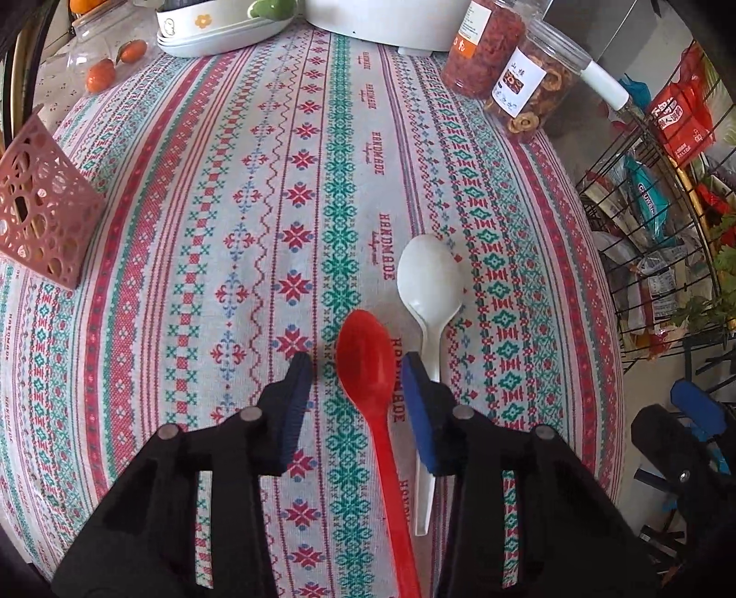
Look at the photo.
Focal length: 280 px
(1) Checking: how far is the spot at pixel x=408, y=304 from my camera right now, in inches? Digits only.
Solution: 5.2
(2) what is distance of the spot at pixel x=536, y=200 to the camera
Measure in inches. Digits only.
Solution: 7.1
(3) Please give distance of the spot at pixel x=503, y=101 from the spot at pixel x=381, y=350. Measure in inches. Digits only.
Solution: 9.0
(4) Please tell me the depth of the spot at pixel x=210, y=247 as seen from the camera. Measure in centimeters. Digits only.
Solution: 13.6
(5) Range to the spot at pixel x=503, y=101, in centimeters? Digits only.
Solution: 17.8
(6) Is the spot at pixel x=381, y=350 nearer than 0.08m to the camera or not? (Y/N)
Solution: N.
